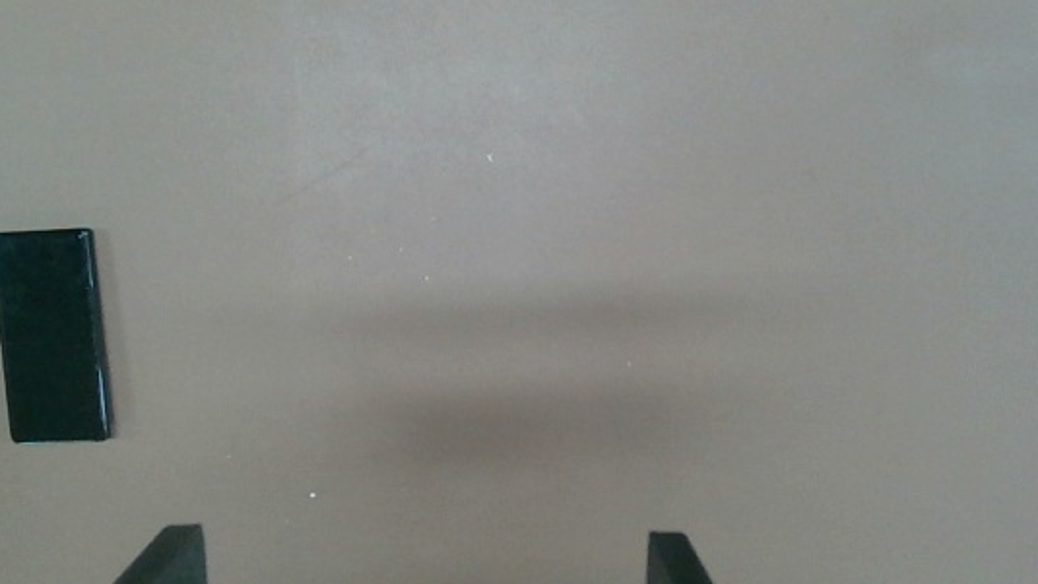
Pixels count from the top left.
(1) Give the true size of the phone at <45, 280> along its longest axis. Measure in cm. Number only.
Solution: 15.3
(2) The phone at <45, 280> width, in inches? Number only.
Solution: 3.0
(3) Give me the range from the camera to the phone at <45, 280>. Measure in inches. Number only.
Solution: 21.3
